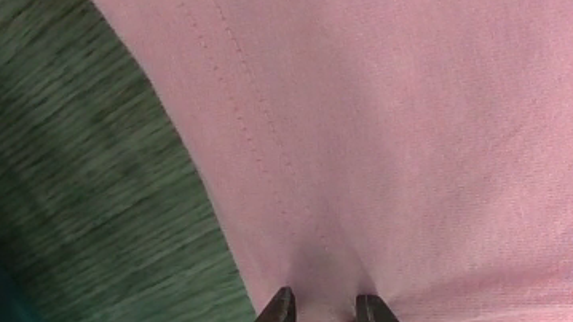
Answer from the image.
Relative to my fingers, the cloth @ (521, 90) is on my right.
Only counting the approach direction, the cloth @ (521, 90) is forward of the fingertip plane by 1.8 centimeters.
